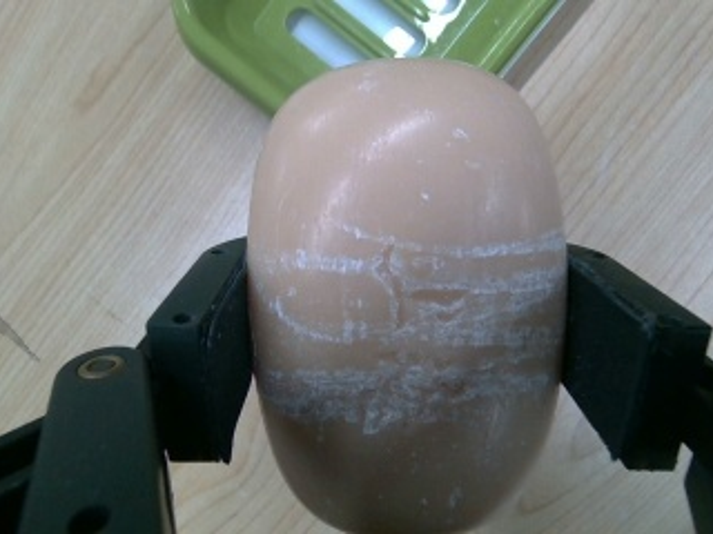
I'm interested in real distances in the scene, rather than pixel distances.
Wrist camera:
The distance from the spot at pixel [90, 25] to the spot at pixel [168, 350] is 16.6 centimeters.
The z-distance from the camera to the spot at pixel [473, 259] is 6.8 centimeters.
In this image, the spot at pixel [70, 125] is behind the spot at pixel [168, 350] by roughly 11.5 centimeters.
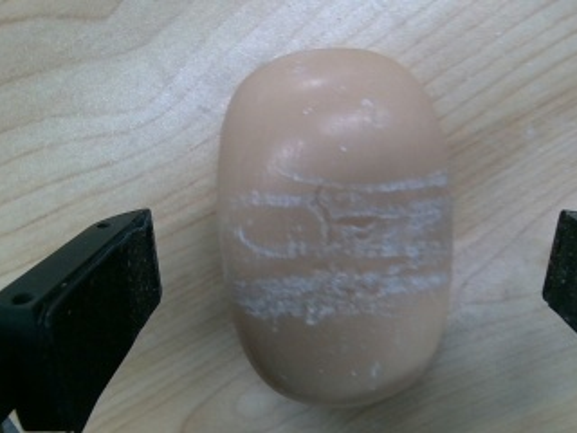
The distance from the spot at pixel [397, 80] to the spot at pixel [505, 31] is 4.2 centimeters.
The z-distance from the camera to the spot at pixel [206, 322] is 12.2 centimeters.
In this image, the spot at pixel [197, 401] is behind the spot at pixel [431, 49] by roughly 2.4 centimeters.
